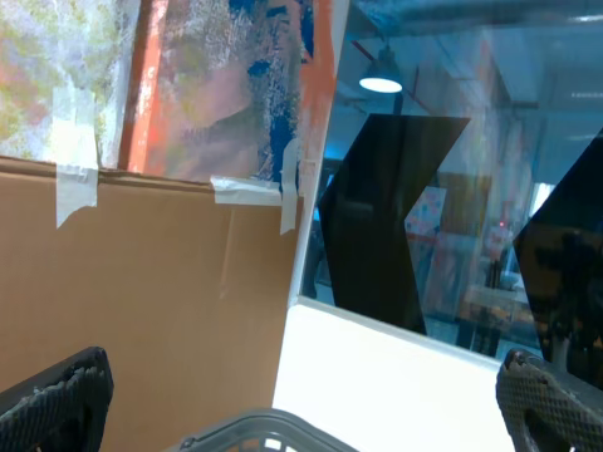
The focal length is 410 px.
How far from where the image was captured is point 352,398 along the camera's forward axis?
33.25 inches

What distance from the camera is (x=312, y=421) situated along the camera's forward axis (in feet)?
2.912

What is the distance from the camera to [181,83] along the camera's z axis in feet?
1.963

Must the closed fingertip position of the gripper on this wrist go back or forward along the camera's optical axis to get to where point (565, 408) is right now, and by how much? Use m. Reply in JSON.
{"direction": "back", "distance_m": 0.026}

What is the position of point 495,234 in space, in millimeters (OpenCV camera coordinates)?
(351, 15, 734)

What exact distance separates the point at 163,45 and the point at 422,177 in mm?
517

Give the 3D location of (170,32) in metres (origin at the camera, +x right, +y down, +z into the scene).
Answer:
(-0.184, -0.272, 0.570)

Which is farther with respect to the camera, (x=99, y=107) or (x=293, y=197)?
(x=293, y=197)

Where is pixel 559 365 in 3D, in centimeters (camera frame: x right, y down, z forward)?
(43.5, 23.6, 67.9)

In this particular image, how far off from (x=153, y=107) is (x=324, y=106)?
0.434 m

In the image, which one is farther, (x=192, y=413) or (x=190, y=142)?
(x=192, y=413)

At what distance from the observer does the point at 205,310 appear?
70.5 cm

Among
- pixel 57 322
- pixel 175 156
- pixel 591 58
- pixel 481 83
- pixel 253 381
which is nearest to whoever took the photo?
pixel 57 322

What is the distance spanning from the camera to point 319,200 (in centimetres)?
93.4

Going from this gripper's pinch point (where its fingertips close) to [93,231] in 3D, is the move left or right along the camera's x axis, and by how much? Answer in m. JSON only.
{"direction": "left", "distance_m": 0.265}

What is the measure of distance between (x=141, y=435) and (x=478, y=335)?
0.600 meters

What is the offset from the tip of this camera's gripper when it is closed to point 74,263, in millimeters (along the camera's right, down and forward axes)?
(-281, 12, 410)

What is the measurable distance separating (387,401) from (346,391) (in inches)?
3.54

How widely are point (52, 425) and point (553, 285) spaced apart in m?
0.776

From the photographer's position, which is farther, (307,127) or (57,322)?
(307,127)

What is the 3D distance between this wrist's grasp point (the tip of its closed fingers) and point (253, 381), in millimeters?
819

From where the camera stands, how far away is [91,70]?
49.0cm

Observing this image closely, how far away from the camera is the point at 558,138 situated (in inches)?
26.87

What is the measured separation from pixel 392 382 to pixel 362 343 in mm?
94

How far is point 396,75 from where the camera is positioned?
2.740ft

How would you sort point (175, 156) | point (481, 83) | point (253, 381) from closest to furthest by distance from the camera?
point (175, 156), point (481, 83), point (253, 381)

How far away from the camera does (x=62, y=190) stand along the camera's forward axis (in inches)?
18.86
